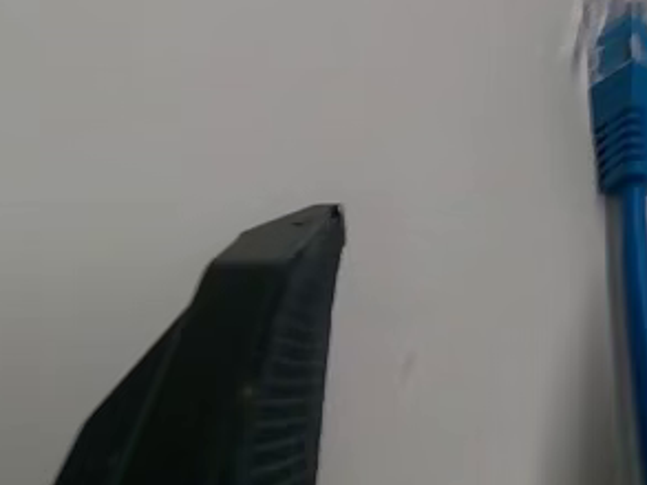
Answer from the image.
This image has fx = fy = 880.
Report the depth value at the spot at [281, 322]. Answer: 0.076 metres
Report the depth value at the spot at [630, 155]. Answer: 0.139 metres
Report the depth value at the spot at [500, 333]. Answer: 0.120 metres
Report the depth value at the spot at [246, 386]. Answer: 0.069 metres
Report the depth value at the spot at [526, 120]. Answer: 0.138 metres
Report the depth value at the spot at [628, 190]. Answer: 0.139 metres
